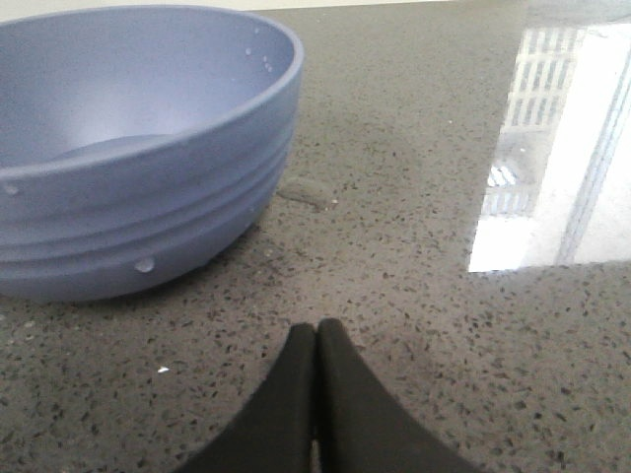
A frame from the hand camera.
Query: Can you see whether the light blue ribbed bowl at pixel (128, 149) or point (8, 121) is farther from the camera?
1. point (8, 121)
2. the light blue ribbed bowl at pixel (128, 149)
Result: 1
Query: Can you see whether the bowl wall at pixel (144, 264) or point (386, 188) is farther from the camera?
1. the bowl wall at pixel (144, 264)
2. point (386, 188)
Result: 2
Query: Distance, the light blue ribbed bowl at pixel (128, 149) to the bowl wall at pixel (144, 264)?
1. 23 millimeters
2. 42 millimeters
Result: 2
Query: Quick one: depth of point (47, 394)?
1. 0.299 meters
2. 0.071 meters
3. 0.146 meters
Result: 3
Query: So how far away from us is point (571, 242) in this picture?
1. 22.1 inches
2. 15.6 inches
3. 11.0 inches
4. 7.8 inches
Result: 4
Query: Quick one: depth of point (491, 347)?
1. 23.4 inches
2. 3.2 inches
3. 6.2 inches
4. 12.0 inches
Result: 3
